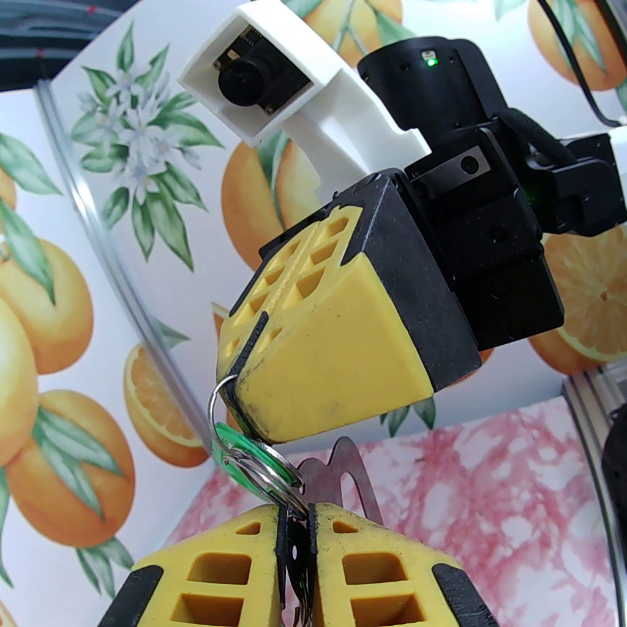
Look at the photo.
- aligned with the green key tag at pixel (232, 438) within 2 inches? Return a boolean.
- True
